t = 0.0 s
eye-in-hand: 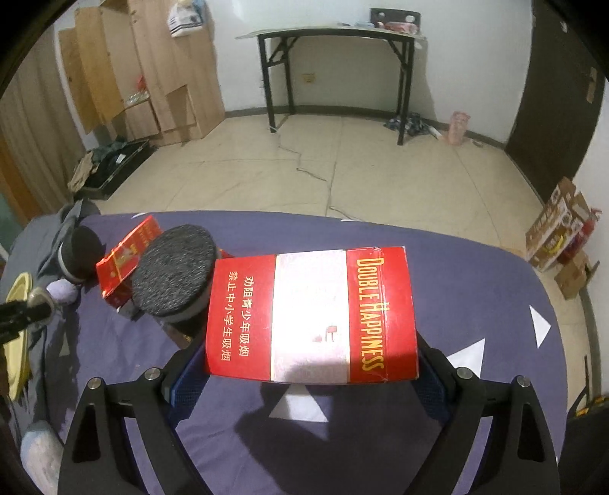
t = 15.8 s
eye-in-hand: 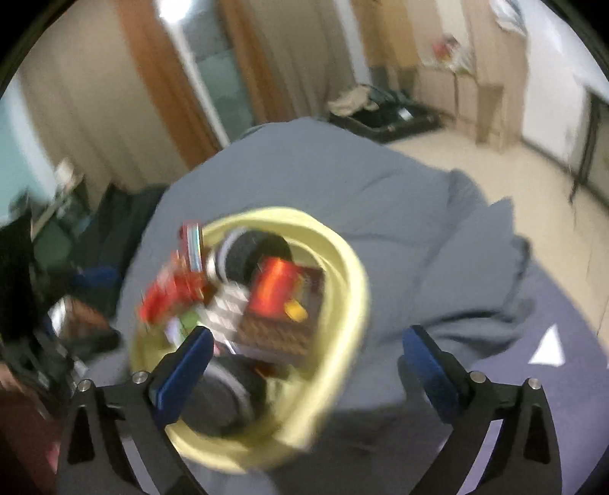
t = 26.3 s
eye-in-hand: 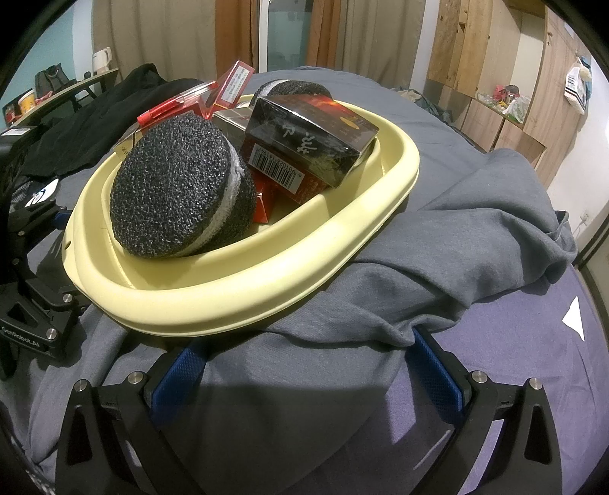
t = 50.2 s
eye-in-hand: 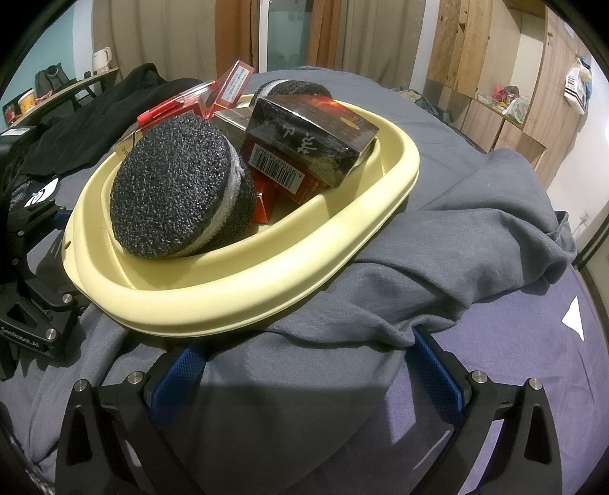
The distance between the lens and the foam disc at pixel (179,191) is 0.084 meters.
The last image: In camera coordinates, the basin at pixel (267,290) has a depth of 0.079 meters.
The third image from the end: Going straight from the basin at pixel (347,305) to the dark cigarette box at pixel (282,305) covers 0.056 meters.
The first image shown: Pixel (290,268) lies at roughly 0.104 meters from the camera.
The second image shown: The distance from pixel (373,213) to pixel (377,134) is 1.250 meters.
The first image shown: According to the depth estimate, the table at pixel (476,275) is 0.219 meters from the camera.
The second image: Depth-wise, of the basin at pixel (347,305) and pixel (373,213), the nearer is the basin at pixel (347,305).
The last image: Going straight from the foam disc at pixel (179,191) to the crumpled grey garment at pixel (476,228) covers 0.159 meters.
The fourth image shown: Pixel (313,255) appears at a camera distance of 0.085 meters.
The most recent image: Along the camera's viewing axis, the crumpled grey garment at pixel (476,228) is 0.116 meters out.
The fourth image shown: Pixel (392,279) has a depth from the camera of 0.107 meters.
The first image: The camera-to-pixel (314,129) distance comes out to 1.438 meters.
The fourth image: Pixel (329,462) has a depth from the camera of 0.075 meters.
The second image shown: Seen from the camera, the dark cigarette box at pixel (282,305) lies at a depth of 0.190 meters.
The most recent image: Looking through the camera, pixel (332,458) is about 0.076 meters away.
